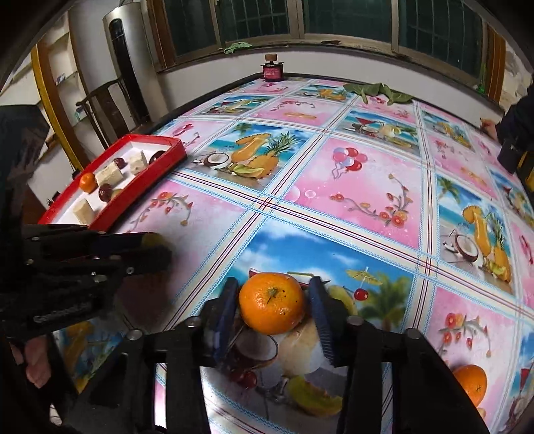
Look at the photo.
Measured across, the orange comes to 3.5 centimeters.
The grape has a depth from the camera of 14.3 centimeters.
